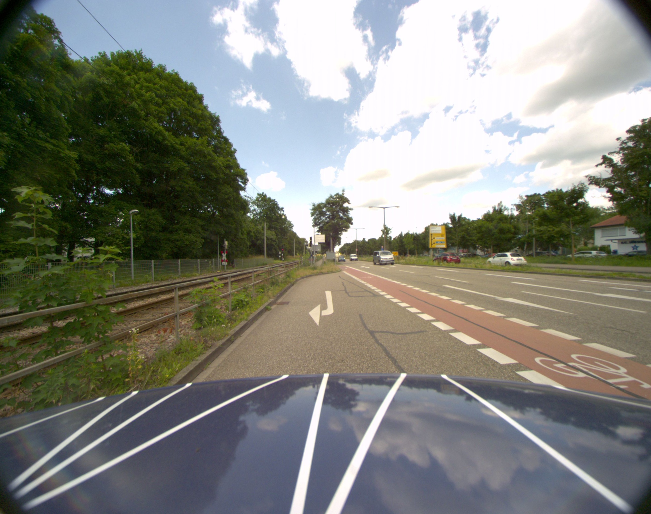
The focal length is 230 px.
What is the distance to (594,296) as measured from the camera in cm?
755

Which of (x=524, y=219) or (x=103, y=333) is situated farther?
(x=524, y=219)

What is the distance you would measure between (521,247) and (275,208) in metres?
65.9

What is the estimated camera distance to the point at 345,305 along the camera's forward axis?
301 inches

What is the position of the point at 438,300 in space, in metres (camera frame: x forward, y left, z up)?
(7.67, -3.74, -1.38)

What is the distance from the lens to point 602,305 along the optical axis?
6238 mm

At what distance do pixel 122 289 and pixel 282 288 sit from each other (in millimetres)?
8480

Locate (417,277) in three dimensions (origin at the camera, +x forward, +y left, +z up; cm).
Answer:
(1462, -581, -116)

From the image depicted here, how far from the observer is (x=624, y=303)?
6451 mm

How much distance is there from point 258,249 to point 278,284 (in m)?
49.4

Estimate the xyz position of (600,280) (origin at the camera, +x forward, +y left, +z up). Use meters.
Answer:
(10.59, -12.67, -0.95)

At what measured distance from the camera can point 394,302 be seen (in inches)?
302

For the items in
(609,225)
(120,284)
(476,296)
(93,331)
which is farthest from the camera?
(609,225)

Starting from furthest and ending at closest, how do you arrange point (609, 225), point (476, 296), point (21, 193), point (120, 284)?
point (609, 225), point (120, 284), point (21, 193), point (476, 296)

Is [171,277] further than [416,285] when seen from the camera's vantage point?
Yes

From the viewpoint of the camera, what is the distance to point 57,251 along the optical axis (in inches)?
651

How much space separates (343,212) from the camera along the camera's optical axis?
40.7 m

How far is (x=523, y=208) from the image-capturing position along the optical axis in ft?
193

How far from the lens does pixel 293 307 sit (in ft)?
25.1

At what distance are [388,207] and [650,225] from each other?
28.6m

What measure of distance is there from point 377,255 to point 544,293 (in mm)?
23344

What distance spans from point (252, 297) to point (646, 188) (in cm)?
3948
